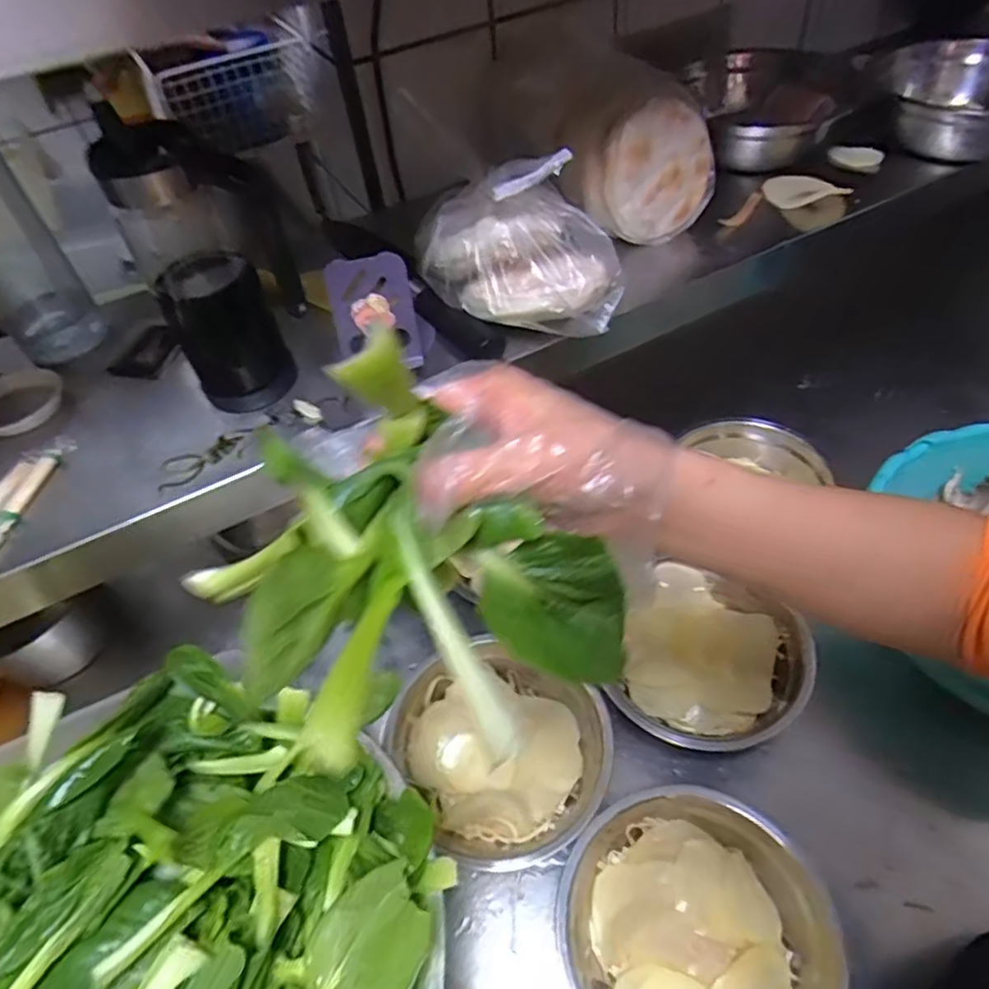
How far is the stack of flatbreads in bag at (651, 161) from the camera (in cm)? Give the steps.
Endpoints: (658, 97), (658, 243)
Physical span ≈ 12.5 cm
Span in the image = 243 − 97 = 146 px
Focal length ≈ 660 px
Depth = focal length × physical span / span in the image = 660 × 12.5 / 146 = 56.5 cm
